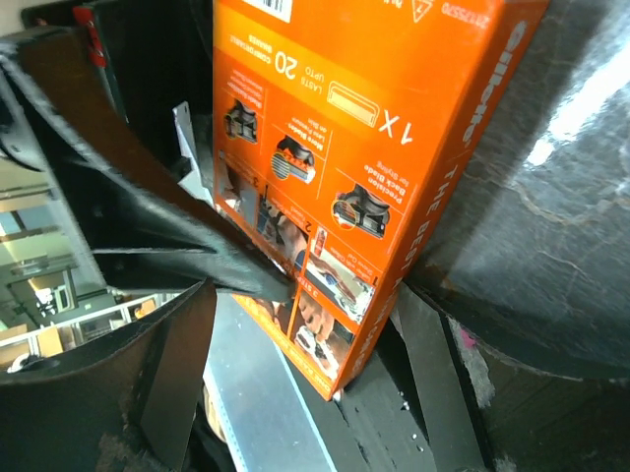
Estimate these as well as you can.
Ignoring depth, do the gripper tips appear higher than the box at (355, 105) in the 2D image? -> No.
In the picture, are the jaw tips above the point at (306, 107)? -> No.
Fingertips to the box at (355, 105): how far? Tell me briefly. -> 0.073 metres in a straight line.
